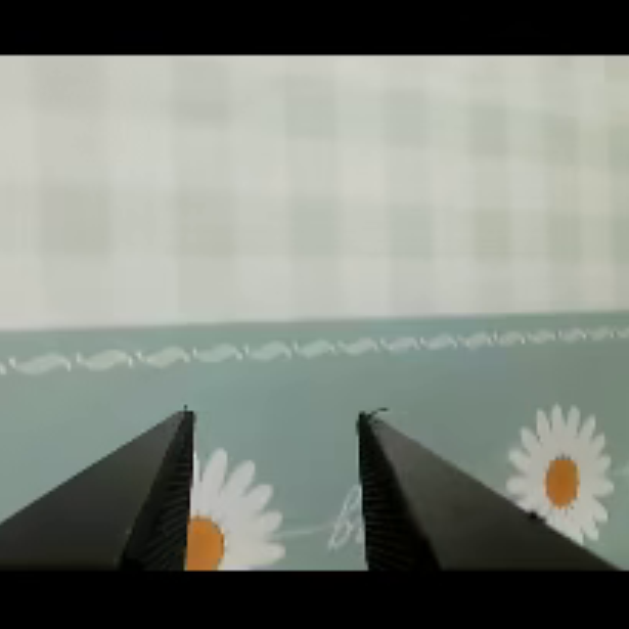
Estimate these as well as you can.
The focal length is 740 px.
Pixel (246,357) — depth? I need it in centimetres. 45 cm
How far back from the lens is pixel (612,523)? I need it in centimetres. 62 cm
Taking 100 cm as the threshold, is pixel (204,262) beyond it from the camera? no
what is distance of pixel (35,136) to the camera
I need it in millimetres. 391 mm
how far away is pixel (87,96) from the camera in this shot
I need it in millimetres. 406 mm
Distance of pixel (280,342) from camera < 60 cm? yes
